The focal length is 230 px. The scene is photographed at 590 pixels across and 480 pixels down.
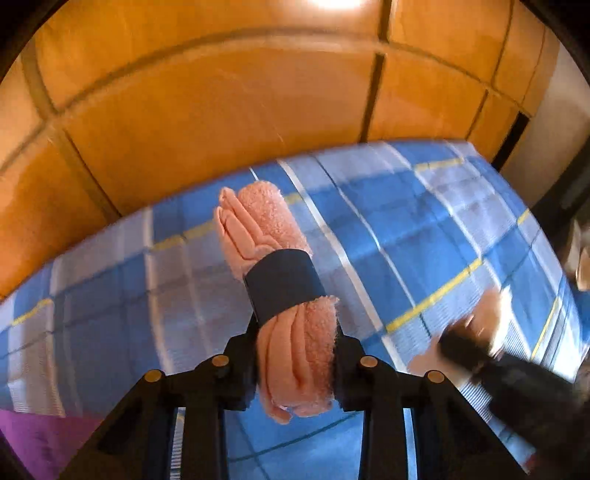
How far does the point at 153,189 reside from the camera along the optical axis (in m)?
0.239

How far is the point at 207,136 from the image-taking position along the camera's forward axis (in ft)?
0.721

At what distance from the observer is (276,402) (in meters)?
0.082

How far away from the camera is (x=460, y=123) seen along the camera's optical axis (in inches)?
14.00

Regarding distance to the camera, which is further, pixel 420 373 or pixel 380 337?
pixel 380 337

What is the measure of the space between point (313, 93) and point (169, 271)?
0.261 meters

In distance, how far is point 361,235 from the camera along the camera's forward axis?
22.5 centimetres

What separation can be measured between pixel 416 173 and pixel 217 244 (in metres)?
0.285

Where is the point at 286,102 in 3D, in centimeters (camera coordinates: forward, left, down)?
(22.4, 0.8, -18.5)

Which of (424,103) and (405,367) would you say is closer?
(405,367)

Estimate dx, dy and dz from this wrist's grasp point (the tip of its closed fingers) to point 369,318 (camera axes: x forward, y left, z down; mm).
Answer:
(54, -67, 18)

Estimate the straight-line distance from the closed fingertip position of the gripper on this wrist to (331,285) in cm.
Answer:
7.8

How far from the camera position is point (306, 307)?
9.8cm

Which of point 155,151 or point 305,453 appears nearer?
point 305,453

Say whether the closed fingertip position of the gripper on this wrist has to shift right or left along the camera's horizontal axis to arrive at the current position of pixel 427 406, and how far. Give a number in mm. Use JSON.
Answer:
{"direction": "right", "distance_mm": 46}

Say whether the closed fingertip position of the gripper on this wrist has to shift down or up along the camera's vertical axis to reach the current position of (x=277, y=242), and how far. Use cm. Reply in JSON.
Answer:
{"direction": "up", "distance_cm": 4.3}

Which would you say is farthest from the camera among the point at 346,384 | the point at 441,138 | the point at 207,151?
the point at 441,138

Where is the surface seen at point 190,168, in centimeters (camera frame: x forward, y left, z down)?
(24.4, 12.6, -11.1)

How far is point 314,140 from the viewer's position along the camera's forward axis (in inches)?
11.45

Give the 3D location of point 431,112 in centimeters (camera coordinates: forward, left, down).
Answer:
(30.8, -26.5, -27.8)

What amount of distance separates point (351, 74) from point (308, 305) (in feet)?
0.941

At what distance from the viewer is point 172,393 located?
62 mm

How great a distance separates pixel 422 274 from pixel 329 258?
3.91 inches

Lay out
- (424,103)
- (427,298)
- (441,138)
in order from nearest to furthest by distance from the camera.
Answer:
(427,298), (424,103), (441,138)

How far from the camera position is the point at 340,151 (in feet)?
0.973

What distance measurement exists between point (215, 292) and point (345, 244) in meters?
0.131

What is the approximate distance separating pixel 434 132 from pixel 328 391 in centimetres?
50.9
